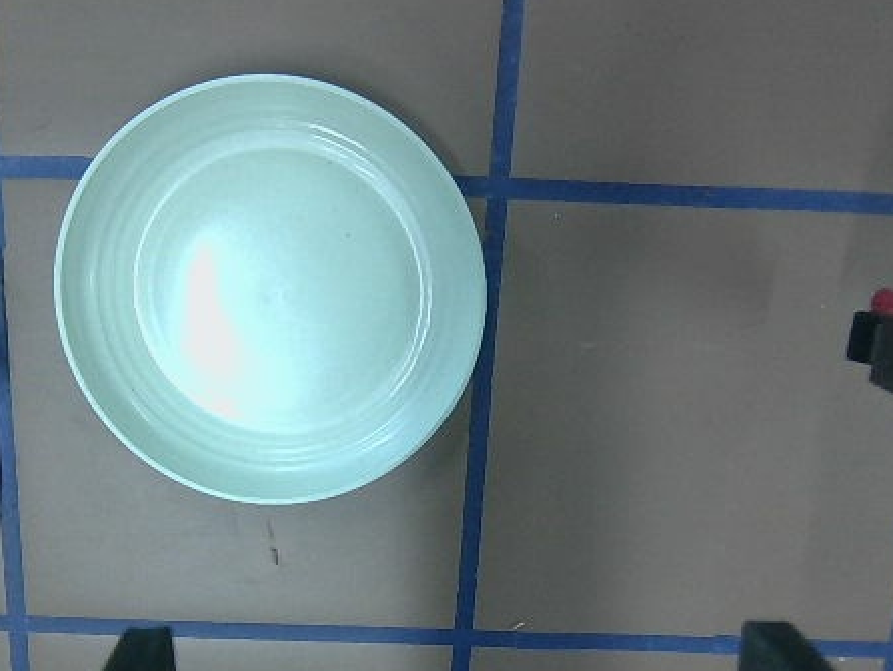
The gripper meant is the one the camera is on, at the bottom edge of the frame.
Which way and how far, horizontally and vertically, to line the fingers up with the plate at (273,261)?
0.073 m to the left; 0.052 m up
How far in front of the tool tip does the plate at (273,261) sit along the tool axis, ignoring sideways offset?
Roughly 0.300 m
